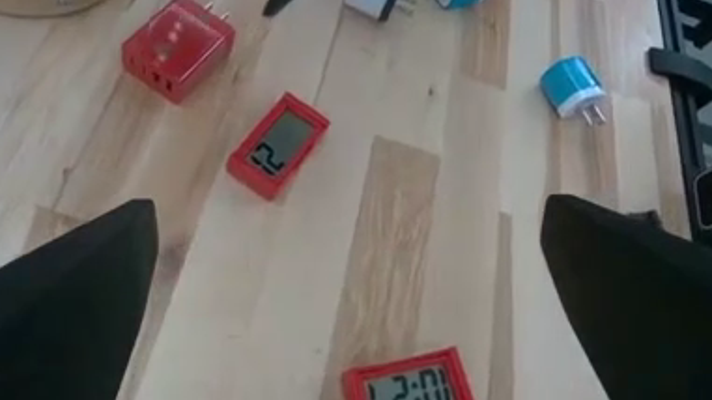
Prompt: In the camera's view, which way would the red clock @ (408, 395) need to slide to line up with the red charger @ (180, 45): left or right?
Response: left

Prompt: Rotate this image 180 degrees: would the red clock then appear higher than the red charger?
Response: yes

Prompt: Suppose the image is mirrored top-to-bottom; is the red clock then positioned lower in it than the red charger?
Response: no

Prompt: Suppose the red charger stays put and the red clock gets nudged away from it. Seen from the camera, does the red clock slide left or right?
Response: right

